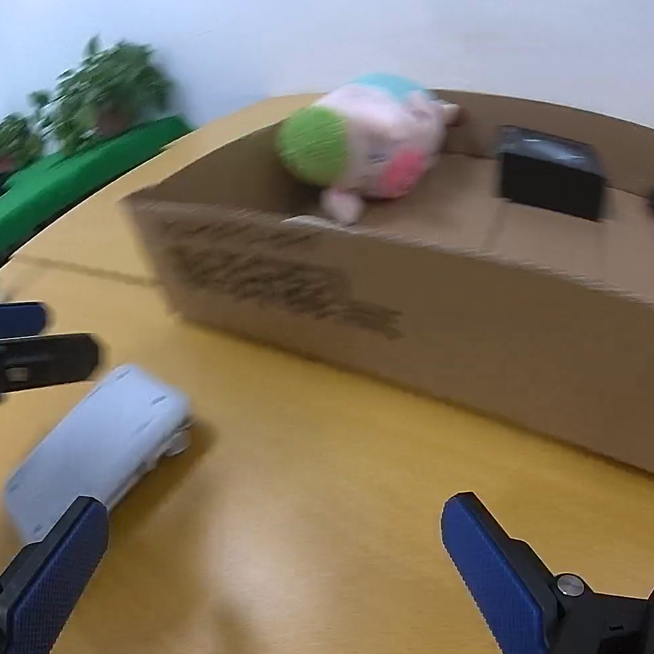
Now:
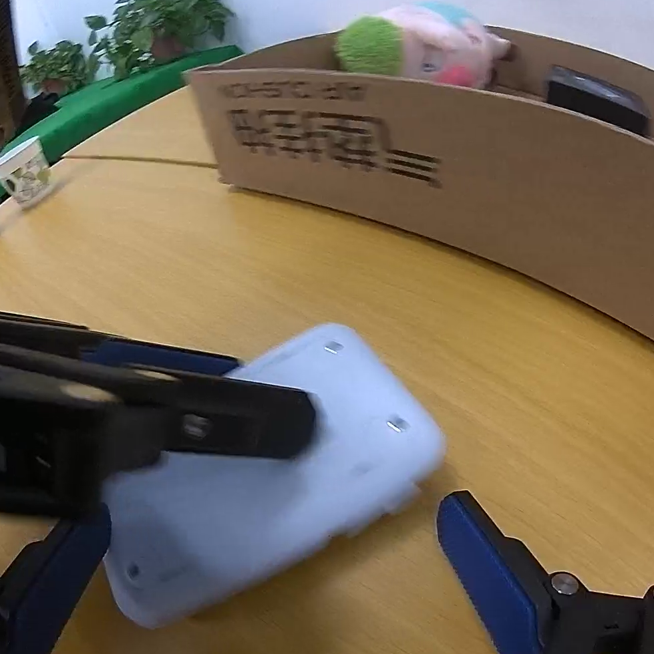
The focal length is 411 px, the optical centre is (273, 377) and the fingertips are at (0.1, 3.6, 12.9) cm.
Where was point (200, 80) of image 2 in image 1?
[139, 215]
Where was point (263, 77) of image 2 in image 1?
[203, 219]
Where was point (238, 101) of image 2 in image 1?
[180, 241]
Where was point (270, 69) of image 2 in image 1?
[209, 208]
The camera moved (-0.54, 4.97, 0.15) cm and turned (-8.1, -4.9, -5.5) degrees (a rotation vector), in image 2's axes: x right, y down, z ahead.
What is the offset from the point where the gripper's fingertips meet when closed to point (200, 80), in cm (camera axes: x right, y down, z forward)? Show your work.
Match in image 1: (139, 215)
Lens distortion: too large to triangulate
Depth: about 19.2 cm
Right of the camera: about -4.3 cm
Down from the camera: about -17.5 cm
Offset = (right, down, depth) - fingertips = (-4.3, -17.5, 19.2) - (0.1, 3.6, 12.9) = (-4.4, -21.1, 6.3) cm
Would closing now pinch that exact spot? no
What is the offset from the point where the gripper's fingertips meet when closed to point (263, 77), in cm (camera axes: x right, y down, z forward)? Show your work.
Match in image 1: (203, 219)
Lens distortion: too large to triangulate
Depth: about 16.4 cm
Right of the camera: about -0.5 cm
Down from the camera: about -14.9 cm
Offset = (right, down, depth) - fingertips = (-0.5, -14.9, 16.4) - (0.1, 3.6, 12.9) = (-0.6, -18.5, 3.5) cm
Would closing now pinch that exact spot? no
